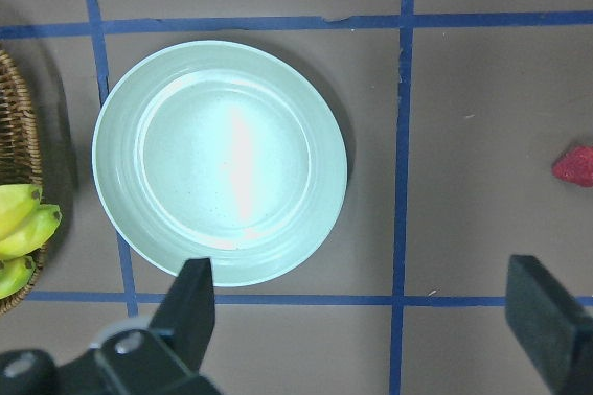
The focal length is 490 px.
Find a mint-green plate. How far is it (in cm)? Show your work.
Position in the image: (219, 153)
Opposite edges: (95, 129), (343, 195)
Size in the image = √((343 - 95)² + (195 - 129)²) = 257 px
Physical size ≈ 19.8 cm
Depth = focal length · physical size / size in the image = 490 · 19.8 / 257 = 37.8 cm
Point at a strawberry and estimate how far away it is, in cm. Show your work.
Position in the image: (584, 166)
Opposite edges: (580, 146), (580, 185)
Size in the image = 185 - 146 = 39 px
Physical size ≈ 2.9 cm
Depth = focal length · physical size / size in the image = 490 · 2.9 / 39 = 36.4 cm
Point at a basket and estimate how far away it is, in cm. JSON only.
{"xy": [9, 147], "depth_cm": 40.2}
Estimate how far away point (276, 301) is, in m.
0.437
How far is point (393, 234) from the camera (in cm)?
41.4
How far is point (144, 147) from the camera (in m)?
0.396
